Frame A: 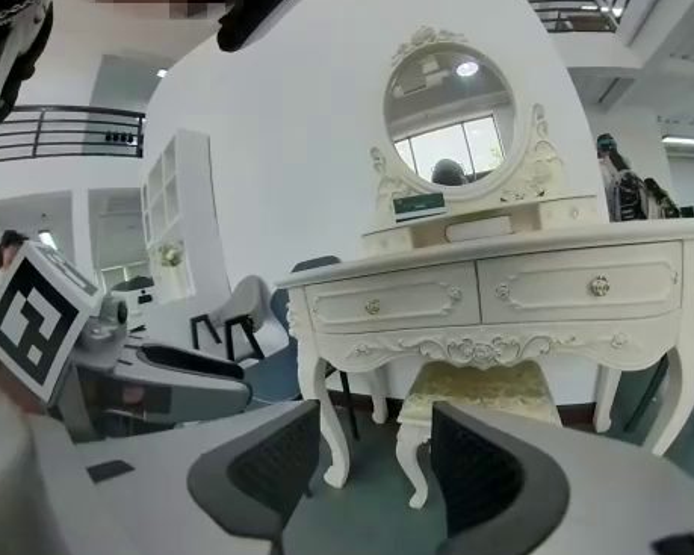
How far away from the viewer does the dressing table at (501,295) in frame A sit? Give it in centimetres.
It's 33.0 cm away.
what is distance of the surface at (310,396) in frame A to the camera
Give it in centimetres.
Depth: 59.5 cm.
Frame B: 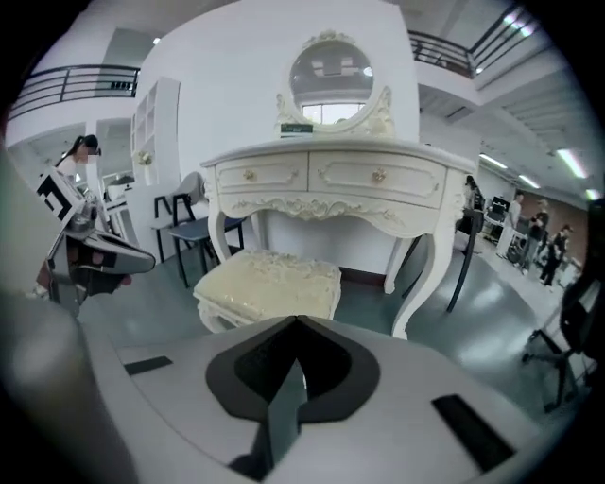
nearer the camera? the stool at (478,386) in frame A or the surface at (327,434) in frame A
That would be the stool at (478,386) in frame A.
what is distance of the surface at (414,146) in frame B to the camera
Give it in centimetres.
That's 24.4 cm.
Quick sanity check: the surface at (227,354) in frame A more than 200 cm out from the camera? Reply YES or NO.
NO
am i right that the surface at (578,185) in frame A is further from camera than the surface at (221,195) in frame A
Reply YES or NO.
NO
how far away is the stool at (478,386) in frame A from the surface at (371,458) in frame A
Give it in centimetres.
Estimated: 56.9 cm.
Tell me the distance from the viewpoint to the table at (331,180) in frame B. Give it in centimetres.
The depth is 38.0 cm.
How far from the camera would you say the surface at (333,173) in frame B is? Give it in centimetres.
The depth is 37.0 cm.
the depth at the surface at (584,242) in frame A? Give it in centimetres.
Looks like 22.7 cm.
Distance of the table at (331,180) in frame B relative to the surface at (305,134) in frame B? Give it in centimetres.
It's about 38.0 cm.
